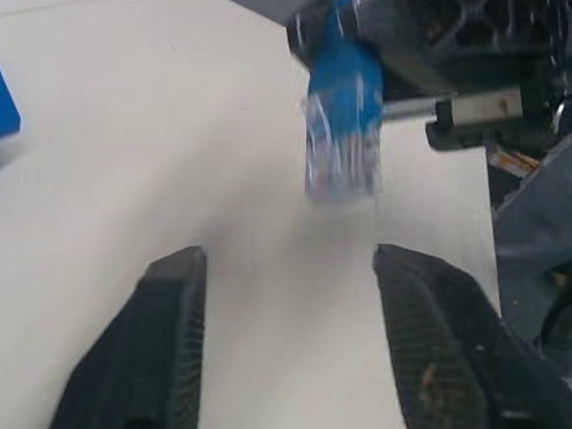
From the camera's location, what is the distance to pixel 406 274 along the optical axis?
82mm

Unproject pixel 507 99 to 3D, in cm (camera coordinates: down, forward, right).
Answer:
(-3.2, 14.7, 6.2)

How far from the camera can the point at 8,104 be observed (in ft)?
0.641

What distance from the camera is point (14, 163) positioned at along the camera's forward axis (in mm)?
226

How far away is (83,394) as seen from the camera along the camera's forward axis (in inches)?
2.41

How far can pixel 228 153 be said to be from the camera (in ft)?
1.013

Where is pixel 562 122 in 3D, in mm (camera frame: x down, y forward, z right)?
(-26, 149, 78)

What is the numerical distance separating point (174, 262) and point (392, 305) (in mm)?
38

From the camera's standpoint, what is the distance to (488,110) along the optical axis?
15.2 centimetres

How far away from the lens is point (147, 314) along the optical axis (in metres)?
0.071

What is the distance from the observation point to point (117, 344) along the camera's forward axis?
0.219ft

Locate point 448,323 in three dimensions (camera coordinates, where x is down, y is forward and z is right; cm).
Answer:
(1.4, 6.9, 2.1)

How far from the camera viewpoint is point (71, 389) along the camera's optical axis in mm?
62
